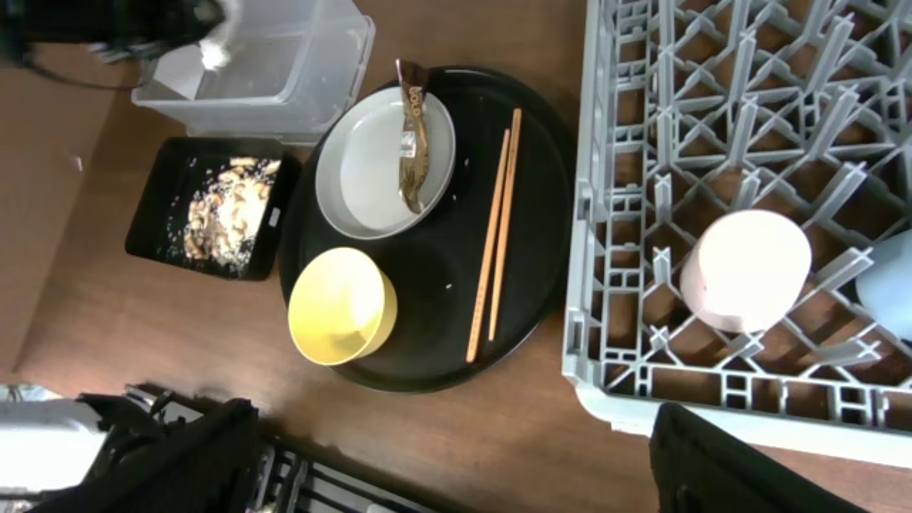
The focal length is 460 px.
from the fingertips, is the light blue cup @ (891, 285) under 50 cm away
Yes
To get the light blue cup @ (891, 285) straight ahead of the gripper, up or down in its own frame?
Down
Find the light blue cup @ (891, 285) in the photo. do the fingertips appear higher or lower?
Lower
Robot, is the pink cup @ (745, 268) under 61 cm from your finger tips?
Yes
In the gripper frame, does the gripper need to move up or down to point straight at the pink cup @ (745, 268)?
Down
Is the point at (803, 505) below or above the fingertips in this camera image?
Below
